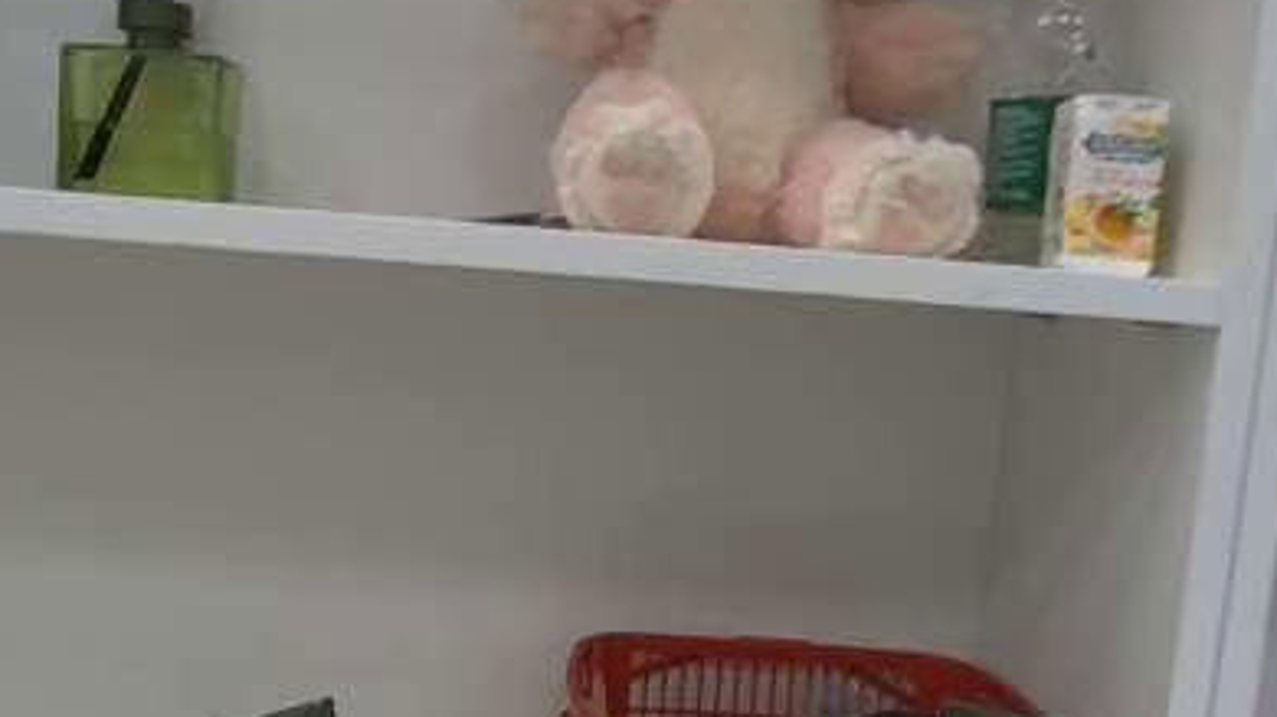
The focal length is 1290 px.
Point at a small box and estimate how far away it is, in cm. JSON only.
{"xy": [1098, 211], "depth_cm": 56.2}
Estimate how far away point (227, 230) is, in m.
0.511
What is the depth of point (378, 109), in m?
0.744
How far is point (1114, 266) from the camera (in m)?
0.564
